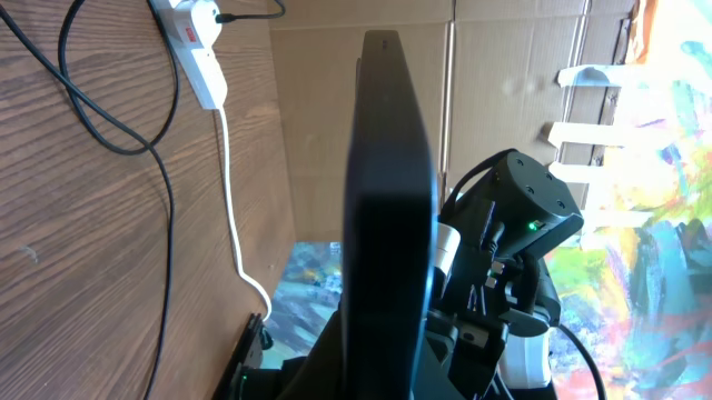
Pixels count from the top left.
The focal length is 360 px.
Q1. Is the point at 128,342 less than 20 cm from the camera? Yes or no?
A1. no

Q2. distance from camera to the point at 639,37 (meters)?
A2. 0.799 m

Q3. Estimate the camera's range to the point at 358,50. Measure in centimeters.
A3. 86.1 cm

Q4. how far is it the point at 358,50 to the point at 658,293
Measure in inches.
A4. 44.5 in

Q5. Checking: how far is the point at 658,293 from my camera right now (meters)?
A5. 1.082 m

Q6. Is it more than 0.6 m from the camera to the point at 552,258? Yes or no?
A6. yes

